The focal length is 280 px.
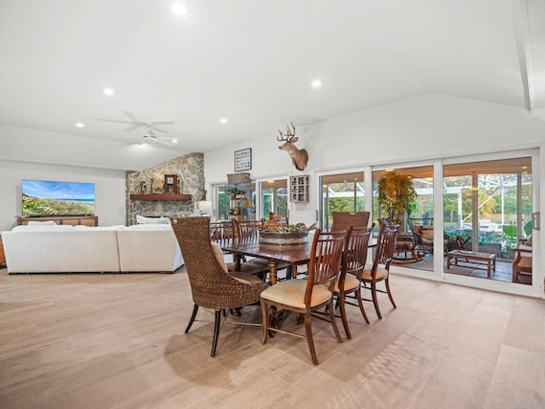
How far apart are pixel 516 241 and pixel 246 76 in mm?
4243

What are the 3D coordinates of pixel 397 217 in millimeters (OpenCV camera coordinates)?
(2171, 233, 4972)

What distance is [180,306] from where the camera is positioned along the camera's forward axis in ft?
10.5

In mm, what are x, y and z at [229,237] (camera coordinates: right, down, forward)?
(-564, 424, 3681)

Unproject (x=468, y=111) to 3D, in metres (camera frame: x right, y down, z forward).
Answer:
(2.68, -1.27, 3.91)

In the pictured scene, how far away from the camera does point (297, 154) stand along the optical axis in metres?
5.63

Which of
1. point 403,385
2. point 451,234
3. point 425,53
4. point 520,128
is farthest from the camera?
point 451,234

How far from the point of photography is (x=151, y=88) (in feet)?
13.7

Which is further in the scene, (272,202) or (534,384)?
(272,202)

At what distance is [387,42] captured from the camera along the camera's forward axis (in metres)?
2.87

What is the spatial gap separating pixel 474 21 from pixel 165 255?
4.75m

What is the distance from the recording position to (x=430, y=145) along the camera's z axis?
4268 mm

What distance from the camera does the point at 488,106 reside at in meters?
3.76

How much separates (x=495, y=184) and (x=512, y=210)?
0.40m

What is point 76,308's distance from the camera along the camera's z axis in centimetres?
310

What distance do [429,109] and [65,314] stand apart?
5.36m

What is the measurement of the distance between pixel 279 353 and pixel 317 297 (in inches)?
21.0

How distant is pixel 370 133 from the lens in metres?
4.92

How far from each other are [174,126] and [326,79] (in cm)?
366

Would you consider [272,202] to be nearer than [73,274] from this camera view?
No

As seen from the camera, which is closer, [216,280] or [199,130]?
[216,280]

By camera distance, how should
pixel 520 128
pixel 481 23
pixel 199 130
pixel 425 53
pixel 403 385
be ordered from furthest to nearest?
pixel 199 130 → pixel 520 128 → pixel 425 53 → pixel 481 23 → pixel 403 385

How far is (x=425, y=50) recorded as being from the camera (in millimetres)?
2927
